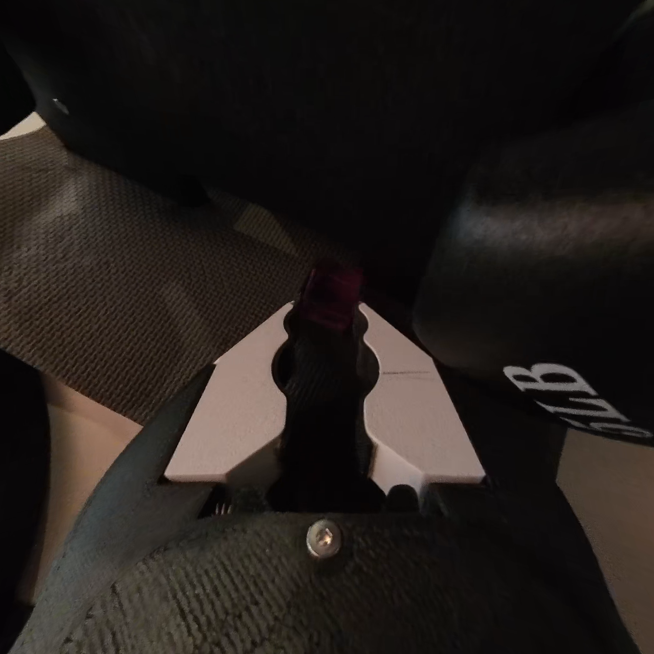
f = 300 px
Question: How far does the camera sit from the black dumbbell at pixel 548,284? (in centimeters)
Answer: Approximately 4.7 centimeters.

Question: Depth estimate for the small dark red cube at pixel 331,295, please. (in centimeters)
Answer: That's 14.0 centimeters.

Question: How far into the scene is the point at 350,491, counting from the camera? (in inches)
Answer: Around 5.0 inches.

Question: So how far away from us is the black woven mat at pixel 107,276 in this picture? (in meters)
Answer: I'd say 0.154 meters.

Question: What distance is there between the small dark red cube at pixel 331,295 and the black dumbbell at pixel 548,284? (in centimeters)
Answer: That's roughly 9.8 centimeters.

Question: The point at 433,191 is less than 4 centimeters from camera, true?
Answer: No

